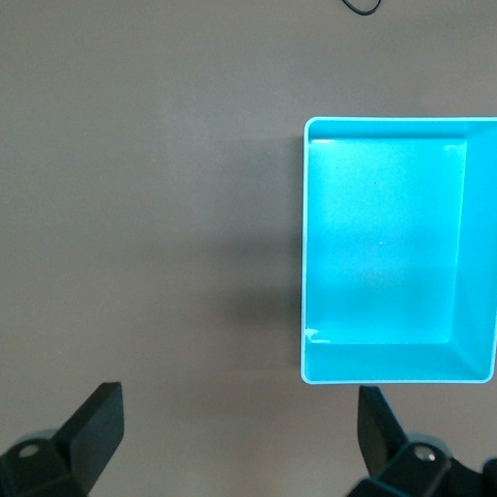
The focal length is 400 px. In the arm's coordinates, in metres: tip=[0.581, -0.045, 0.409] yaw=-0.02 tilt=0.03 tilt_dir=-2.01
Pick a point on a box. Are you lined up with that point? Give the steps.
Box: at (483, 249)
Where the gripper would land: (264, 250)
Gap right in the picture ≈ 0.280 m
Gap up in the picture ≈ 0.008 m
Picture right, in the arm's axes = (cos(yaw), sin(yaw)) = (cos(-0.02), sin(-0.02)) = (1.000, -0.020)
Picture up, in the arm's axes = (-sin(yaw), cos(yaw)) = (0.020, 1.000)
Move = gap right × picture right + gap up × picture up = 0.280 × (1.000, -0.020) + 0.008 × (0.020, 1.000) = (0.280, 0.002) m
Goal = tip + move = (0.581, -0.045) + (0.280, 0.002) = (0.861, -0.043) m
Length of the move = √(0.280² + 0.002²) = 0.280 m
Lined up (within 0.02 m)? 0.280 ≥ 0.02, so no
